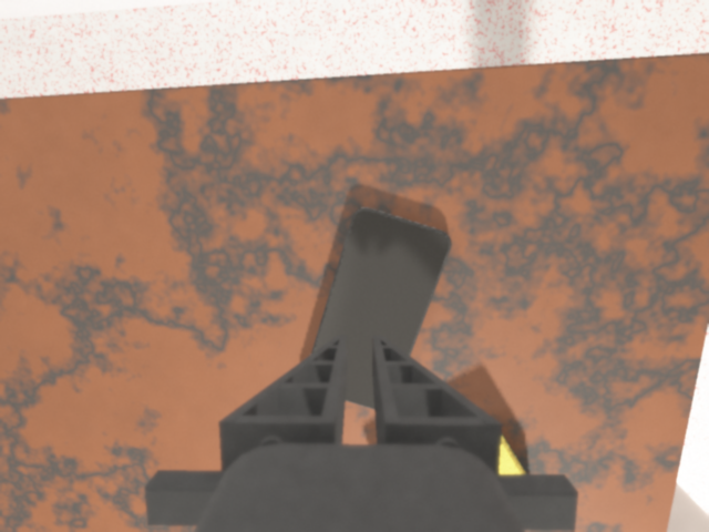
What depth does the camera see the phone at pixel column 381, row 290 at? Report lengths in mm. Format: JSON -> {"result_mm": 272}
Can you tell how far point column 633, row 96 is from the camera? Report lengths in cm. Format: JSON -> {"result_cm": 23.8}
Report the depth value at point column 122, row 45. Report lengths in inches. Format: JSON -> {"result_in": 34.8}
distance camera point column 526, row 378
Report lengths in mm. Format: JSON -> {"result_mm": 291}
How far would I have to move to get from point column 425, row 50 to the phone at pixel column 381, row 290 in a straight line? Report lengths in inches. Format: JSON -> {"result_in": 30.8}
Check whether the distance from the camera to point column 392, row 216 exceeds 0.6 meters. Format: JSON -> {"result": false}
